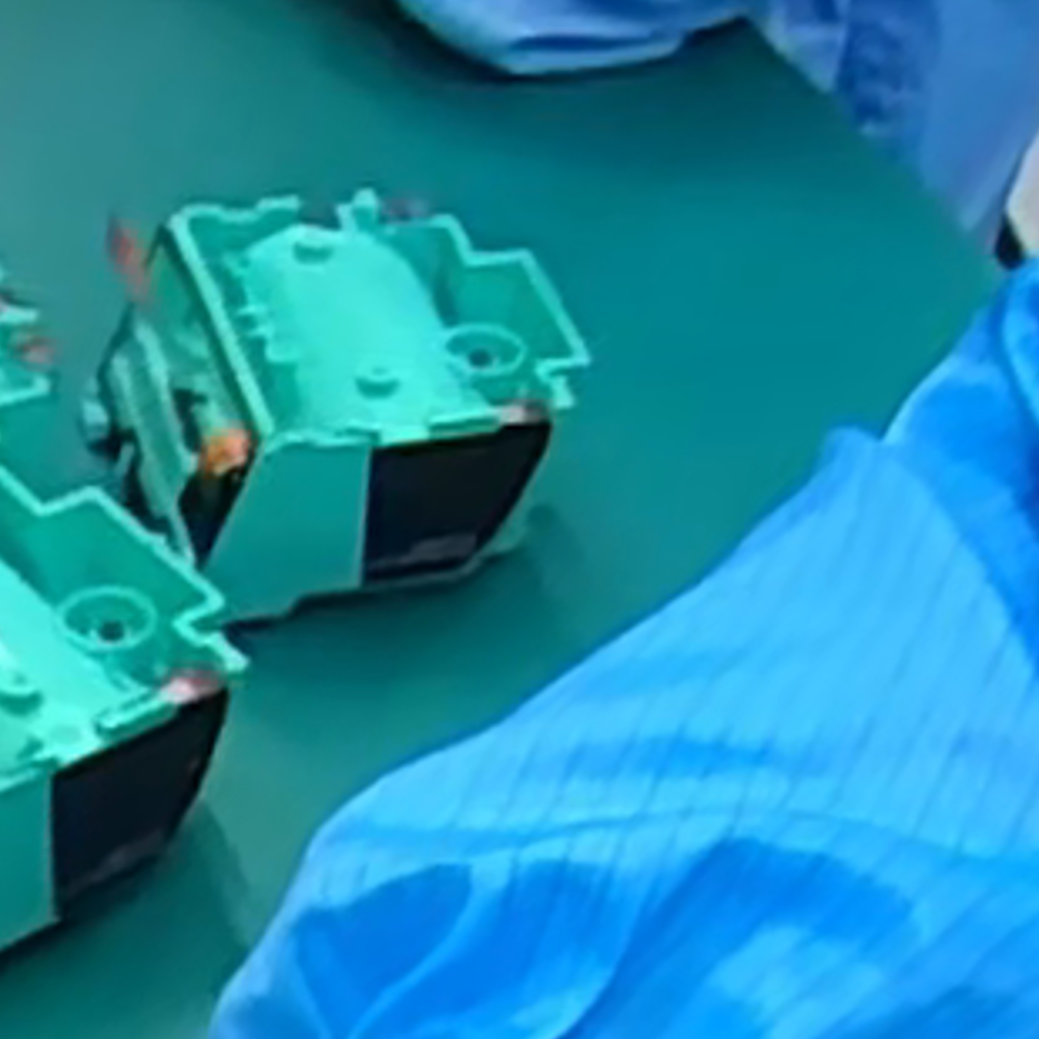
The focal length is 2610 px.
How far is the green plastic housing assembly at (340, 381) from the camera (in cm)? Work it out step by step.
Edge pixels: (97, 400), (574, 400)
Real size ≈ 8.6 cm
Apparent size = 574 - 97 = 477 px
Distance = focal length * real size / apparent size = 2610 * 8.6 / 477 = 47.1 cm
